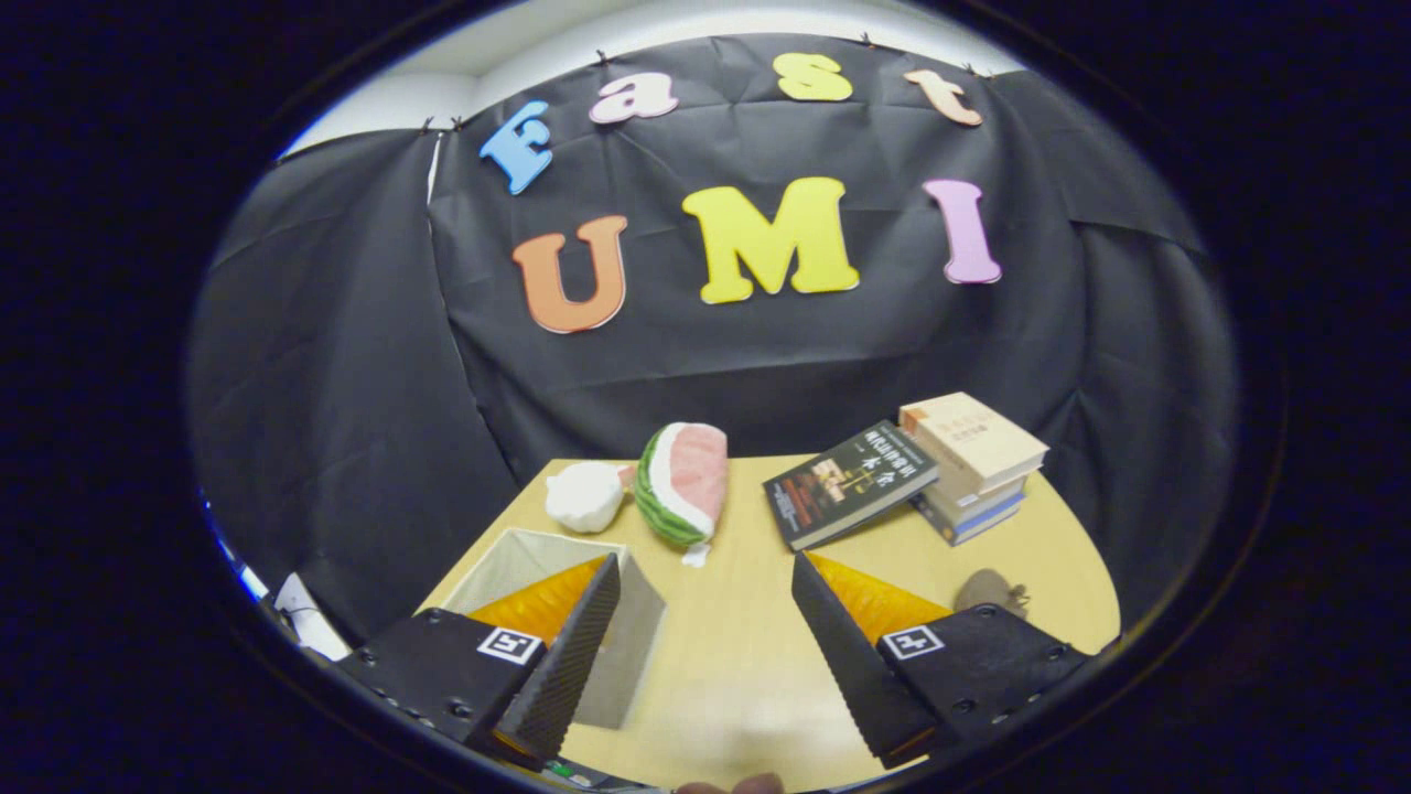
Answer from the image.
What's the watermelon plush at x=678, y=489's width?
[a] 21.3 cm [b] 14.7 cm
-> [b]
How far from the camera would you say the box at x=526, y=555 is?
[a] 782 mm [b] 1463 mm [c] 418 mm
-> [c]
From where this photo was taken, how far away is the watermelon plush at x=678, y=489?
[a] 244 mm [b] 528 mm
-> [b]
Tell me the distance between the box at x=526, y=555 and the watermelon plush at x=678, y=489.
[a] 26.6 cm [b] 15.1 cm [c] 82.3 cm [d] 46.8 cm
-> [a]
